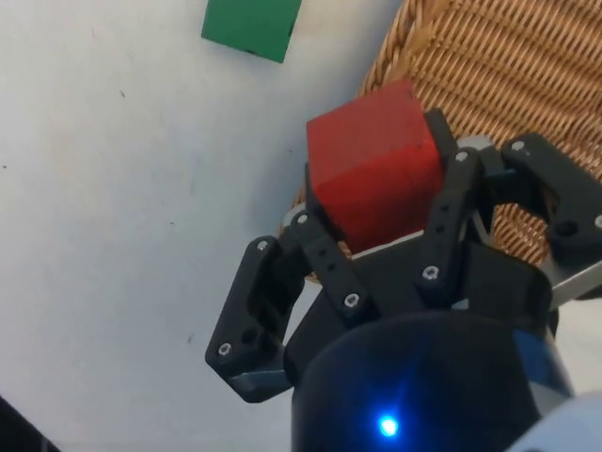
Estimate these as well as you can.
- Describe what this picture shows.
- A black robotic gripper holds a red block near the edge of a wicker basket, with a green block lying on a white surface nearby.
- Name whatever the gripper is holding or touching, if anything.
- The gripper is holding a red block.
- Compute the depth of the green block @ (248, 25) in camera coordinates. [centimeters]
- 32.2 centimetres.
- what's the real distance the basket @ (508, 85) to pixel (25, 301)
[centimeters]
- 43.8 centimetres.
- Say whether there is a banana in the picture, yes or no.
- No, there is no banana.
